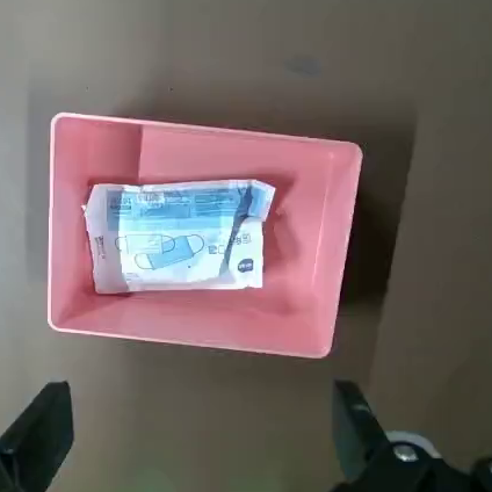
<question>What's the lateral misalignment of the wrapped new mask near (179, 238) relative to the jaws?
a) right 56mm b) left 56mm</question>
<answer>b)</answer>
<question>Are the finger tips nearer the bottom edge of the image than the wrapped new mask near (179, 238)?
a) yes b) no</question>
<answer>a)</answer>
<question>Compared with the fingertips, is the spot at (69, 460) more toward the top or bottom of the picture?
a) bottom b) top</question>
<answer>a)</answer>
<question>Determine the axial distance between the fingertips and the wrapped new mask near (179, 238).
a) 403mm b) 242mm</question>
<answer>a)</answer>
